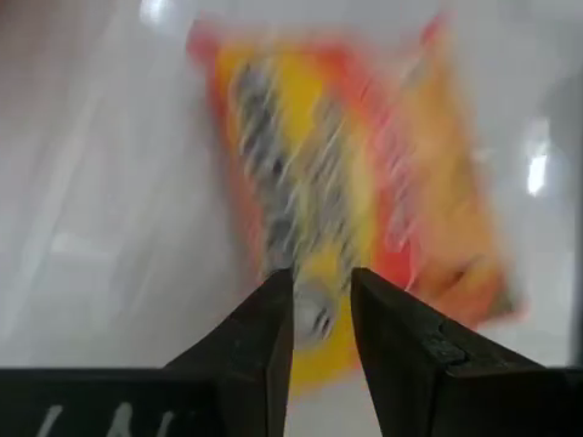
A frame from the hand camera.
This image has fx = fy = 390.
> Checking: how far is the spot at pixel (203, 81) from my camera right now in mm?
Approx. 167mm.
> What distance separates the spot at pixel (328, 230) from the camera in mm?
Approx. 134mm.
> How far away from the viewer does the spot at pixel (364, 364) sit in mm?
Approx. 93mm.
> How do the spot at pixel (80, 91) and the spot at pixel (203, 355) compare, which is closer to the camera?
The spot at pixel (203, 355).
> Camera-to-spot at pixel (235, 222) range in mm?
Approx. 164mm.
